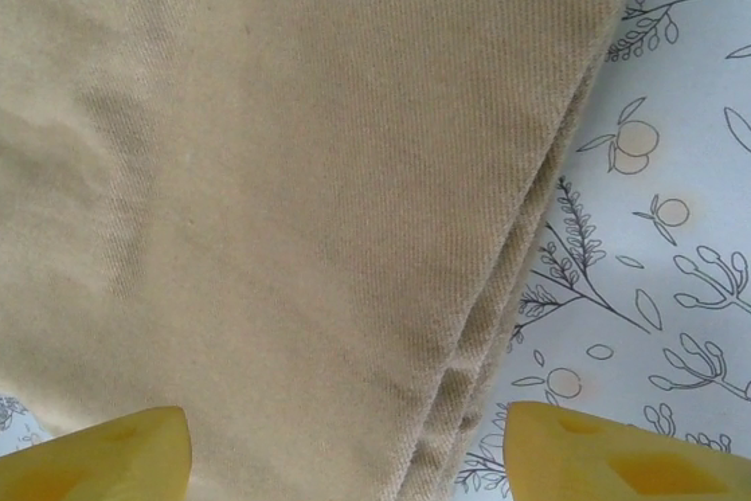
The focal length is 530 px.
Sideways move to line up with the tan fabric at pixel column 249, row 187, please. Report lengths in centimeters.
Around 3.0 cm left.
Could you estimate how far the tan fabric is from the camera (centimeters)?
Maybe 16.6 cm.
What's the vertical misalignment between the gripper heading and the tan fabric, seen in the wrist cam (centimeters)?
About 1.4 cm up.
